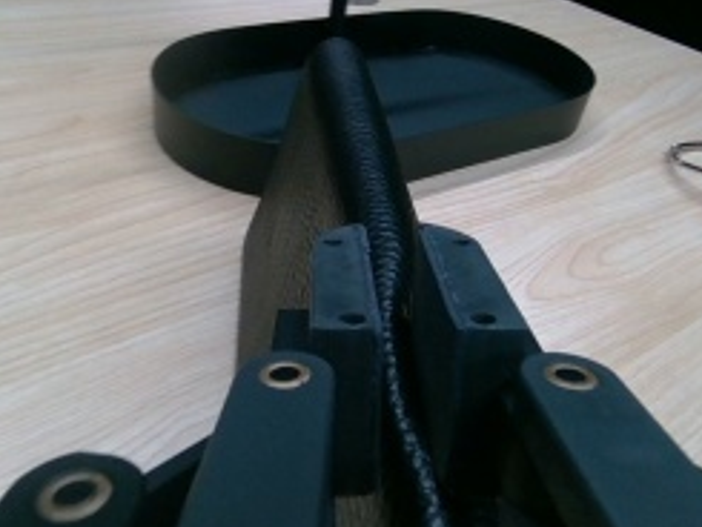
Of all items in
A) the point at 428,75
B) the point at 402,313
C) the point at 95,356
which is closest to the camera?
the point at 402,313

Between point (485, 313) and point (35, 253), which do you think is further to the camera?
point (35, 253)

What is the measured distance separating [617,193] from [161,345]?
0.864 ft

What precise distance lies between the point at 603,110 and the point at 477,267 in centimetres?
40.1

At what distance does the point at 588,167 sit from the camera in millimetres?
373

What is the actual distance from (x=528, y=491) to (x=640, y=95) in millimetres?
479

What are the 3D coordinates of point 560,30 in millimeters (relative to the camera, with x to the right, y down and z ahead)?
(197, -221, 585)

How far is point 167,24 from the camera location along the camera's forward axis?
46.3 centimetres

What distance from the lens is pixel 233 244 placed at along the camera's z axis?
0.268 metres

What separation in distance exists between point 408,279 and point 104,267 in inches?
6.79

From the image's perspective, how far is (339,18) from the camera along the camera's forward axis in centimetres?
41.1

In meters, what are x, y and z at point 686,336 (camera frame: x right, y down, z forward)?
(0.140, 0.030, 0.265)

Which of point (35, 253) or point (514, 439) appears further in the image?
point (35, 253)

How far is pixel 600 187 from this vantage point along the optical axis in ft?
1.168

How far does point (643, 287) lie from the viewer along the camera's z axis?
0.286 meters

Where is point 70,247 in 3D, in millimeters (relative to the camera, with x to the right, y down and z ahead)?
(-115, -6, 251)

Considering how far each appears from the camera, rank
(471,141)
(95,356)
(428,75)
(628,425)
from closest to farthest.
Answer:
(628,425) → (95,356) → (471,141) → (428,75)

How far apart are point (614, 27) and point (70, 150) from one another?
0.546 m

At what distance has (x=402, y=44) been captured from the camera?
471 millimetres

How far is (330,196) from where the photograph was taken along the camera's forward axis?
14.7 centimetres

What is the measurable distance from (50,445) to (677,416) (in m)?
0.212

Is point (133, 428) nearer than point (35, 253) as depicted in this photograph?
Yes

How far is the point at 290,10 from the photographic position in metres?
0.528
